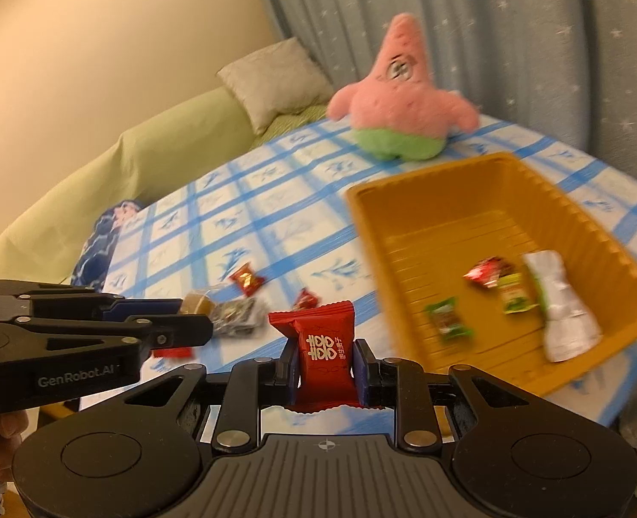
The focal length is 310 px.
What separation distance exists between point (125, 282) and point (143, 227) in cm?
19.3

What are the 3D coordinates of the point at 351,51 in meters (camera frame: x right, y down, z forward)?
(0.127, -0.844, 1.102)

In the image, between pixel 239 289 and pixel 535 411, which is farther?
pixel 239 289

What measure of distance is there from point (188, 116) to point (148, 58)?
17.20 inches

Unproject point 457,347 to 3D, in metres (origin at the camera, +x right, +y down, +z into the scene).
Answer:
(0.116, 0.073, 0.242)

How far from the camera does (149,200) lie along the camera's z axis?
4.531ft

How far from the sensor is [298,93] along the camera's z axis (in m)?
1.291

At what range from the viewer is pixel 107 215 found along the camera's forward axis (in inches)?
48.94

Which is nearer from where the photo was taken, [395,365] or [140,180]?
[395,365]

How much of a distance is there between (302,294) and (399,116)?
302 mm

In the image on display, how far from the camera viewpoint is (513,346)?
0.223 meters

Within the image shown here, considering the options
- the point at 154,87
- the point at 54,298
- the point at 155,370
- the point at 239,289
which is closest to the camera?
the point at 54,298

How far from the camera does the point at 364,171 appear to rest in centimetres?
51.6

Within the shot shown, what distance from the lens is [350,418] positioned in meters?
0.229

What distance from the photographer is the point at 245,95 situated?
1283 mm

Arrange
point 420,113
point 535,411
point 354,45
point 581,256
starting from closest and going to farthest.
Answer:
point 535,411
point 581,256
point 420,113
point 354,45

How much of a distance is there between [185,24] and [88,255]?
122.3 cm

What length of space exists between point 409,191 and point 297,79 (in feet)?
3.988

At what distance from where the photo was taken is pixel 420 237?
35.6cm

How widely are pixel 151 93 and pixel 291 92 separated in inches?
29.45

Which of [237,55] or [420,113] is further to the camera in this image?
[237,55]

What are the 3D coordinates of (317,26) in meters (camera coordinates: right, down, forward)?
(-0.009, -1.011, 1.124)

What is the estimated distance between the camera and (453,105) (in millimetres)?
420
